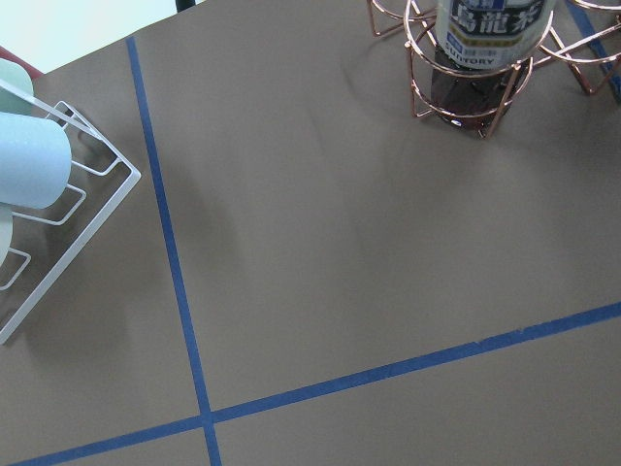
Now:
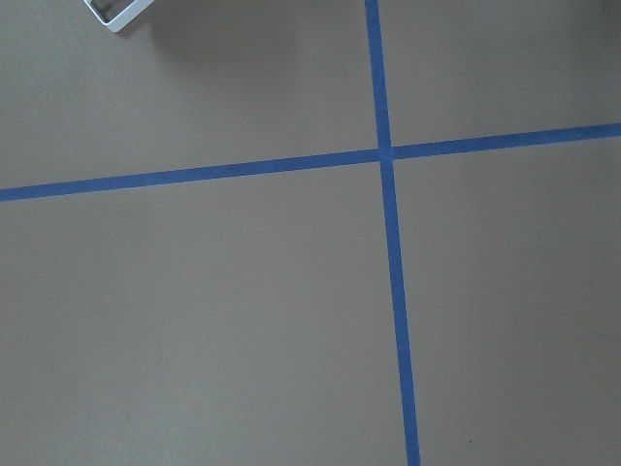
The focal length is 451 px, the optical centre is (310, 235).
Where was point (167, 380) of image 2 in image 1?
out of view
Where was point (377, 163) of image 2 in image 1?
[201, 428]
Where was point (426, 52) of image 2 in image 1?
[227, 324]
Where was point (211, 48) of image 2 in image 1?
[67, 346]
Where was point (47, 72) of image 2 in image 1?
out of view
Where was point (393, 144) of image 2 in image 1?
[212, 409]
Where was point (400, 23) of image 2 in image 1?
[204, 303]
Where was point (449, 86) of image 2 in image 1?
[250, 350]
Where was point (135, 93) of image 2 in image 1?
[16, 391]
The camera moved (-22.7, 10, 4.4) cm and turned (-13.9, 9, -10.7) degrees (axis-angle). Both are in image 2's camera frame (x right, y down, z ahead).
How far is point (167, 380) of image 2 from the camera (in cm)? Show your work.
Match in image 1: out of view, so can't triangulate
Depth ≈ 36.5 cm
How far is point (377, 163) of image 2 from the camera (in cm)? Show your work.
Match in image 1: (201, 428)
Lens distortion: small
With the camera's turn undone = (201, 428) rotated by (13.9, -9, 10.7) degrees = (108, 287)
Disparity in x = 108 - 377 = -269 px
Pixels from centre = 108 - 310 = -202 px
Depth = (focal length · move right - pixels from centre · move ahead) / disparity = (451 · (-22.7) - (-202) · 4.4) / (-269) = (-10237.7 - (-888.8)) / (-269) = -9348.9 / (-269) = 34.8 cm
